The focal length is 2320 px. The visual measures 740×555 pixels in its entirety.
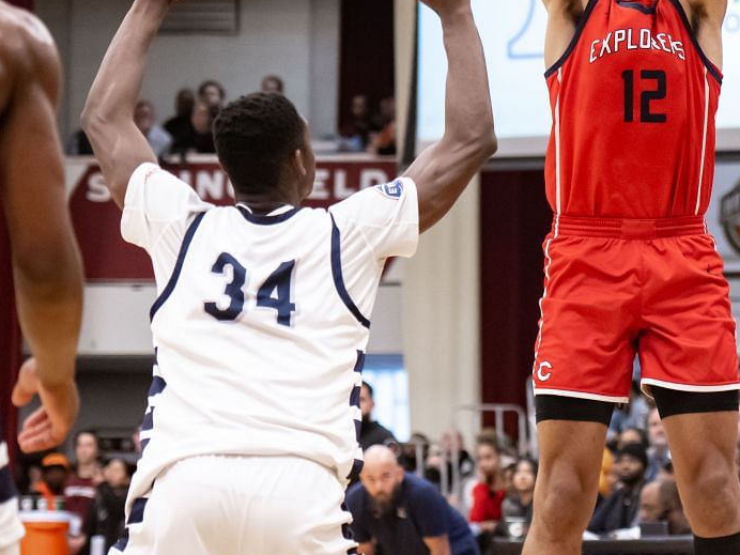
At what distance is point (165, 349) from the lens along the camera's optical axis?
4.83m

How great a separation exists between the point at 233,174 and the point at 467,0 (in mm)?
661

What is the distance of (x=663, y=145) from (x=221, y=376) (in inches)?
61.8

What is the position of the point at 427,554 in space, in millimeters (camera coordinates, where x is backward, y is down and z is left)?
(-13604, 1614, -335)

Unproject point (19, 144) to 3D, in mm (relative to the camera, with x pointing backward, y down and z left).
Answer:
(-3742, -211, 551)

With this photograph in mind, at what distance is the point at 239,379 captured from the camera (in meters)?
4.70

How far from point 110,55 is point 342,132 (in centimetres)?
2192

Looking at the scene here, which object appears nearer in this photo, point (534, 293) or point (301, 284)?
point (301, 284)

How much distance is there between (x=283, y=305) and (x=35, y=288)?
101 cm

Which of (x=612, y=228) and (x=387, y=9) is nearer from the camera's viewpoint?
(x=612, y=228)

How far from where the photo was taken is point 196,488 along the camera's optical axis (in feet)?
15.1

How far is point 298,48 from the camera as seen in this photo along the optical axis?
91.5 feet

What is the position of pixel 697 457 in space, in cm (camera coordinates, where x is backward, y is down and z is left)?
(-578, 45, -82)

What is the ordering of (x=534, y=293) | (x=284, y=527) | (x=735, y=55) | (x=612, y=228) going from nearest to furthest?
(x=284, y=527)
(x=612, y=228)
(x=735, y=55)
(x=534, y=293)

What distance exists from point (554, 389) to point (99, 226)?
65.0 feet

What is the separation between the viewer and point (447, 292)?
24.3 meters

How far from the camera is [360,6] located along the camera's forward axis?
27.6 meters

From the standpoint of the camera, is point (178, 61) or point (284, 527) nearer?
point (284, 527)

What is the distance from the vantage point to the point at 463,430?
78.5ft

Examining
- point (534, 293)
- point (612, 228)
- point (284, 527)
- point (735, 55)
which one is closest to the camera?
point (284, 527)

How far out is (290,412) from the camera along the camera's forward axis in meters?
4.66

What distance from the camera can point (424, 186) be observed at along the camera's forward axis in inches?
195

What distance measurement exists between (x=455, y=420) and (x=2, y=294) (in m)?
4.72
